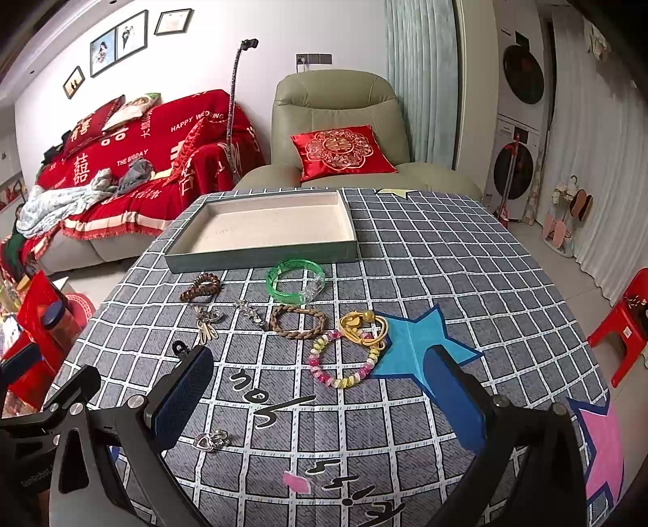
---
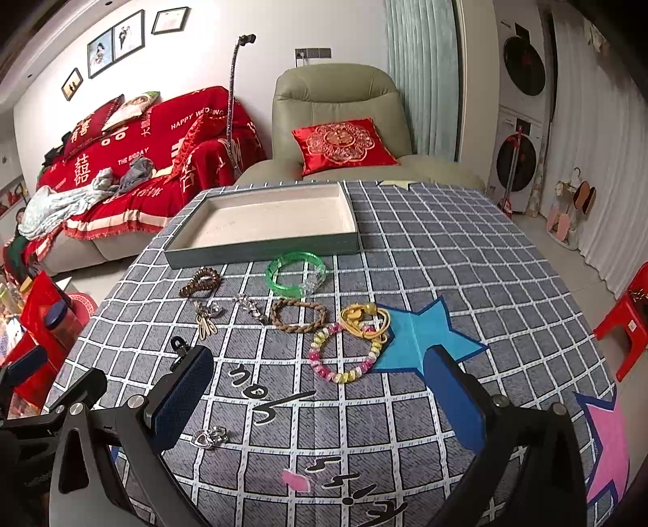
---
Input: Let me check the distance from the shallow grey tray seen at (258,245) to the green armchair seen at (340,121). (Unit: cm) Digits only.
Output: 114.3
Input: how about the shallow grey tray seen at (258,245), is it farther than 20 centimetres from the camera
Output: Yes
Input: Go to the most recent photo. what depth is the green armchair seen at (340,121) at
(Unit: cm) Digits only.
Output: 113.5
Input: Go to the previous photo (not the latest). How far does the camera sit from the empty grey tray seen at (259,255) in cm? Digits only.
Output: 33.6
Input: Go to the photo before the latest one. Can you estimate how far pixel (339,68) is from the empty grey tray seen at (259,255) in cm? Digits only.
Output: 182.0
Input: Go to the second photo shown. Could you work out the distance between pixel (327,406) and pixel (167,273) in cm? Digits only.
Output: 31.4
